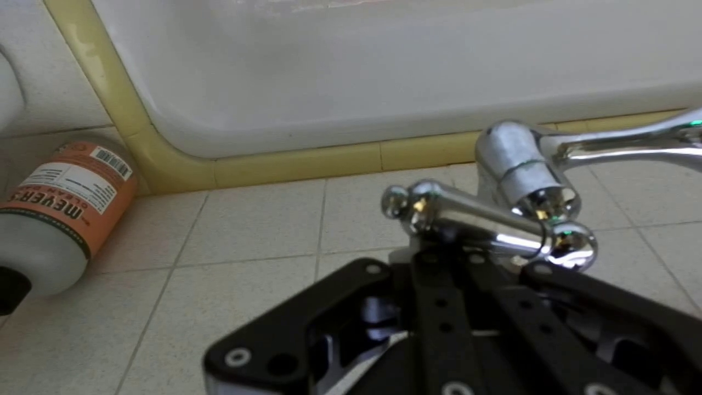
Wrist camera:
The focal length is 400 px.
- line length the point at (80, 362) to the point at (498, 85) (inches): 15
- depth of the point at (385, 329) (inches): 5
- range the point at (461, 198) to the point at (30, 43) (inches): 13
